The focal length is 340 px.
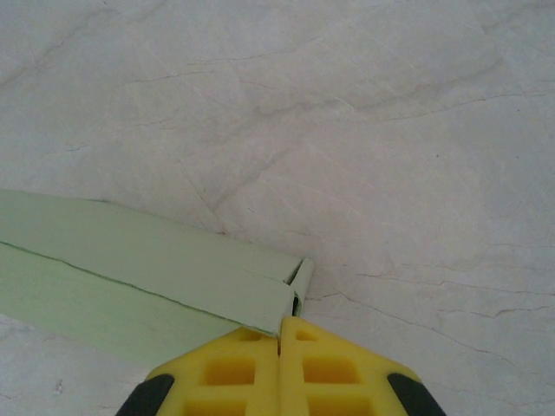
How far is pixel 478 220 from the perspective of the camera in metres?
0.201

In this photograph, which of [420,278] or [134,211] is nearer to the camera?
[420,278]

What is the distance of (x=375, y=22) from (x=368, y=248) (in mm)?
144

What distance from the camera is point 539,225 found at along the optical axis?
0.196 meters

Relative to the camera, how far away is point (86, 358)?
231mm

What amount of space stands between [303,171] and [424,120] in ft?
0.265

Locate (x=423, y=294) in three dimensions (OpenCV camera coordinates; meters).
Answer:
(0.090, 0.051, 0.203)

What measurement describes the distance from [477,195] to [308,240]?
0.343 feet

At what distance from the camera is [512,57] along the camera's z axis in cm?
20.4

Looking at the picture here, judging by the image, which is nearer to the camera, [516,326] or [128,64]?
[516,326]

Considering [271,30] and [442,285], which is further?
[271,30]

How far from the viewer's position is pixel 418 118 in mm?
210

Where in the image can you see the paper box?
(130, 261)

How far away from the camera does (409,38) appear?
21.3 centimetres

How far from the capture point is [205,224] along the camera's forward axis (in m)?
0.225

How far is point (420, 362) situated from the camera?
0.201m

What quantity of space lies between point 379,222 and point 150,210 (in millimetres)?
151

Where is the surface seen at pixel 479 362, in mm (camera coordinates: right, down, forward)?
(120, 89, 197)
